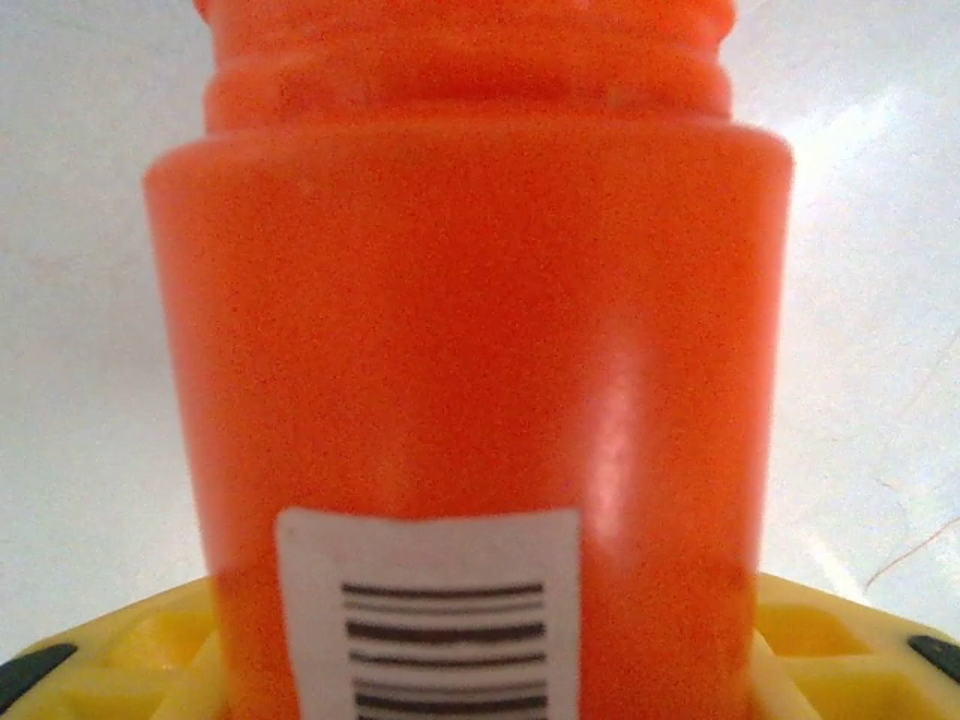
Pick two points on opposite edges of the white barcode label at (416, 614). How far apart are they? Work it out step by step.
Physical span ≈ 2.6 cm
Edges: (285, 614), (579, 614)
Span in the image = 579 - 285 = 294 px
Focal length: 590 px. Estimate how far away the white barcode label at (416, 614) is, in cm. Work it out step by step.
Distance from the camera = focal length · physical span / span in the image = 590 · 2.6 / 294 = 5.2 cm
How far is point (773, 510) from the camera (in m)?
0.154
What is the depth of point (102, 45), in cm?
8.9
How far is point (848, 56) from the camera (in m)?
0.101
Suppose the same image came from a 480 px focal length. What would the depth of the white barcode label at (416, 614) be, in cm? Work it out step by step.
Distance from the camera = focal length · physical span / span in the image = 480 · 2.6 / 294 = 4.2 cm
